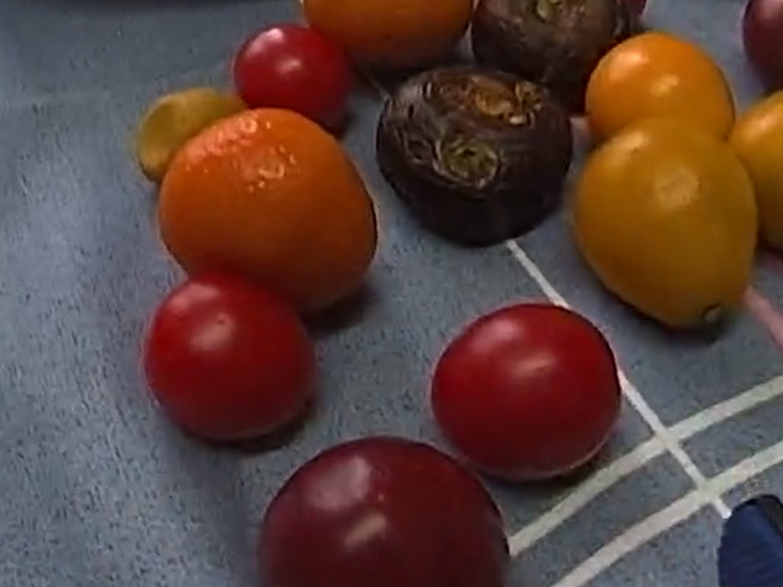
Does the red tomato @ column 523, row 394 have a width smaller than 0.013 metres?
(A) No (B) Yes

A

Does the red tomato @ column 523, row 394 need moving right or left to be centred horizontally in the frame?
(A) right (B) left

B

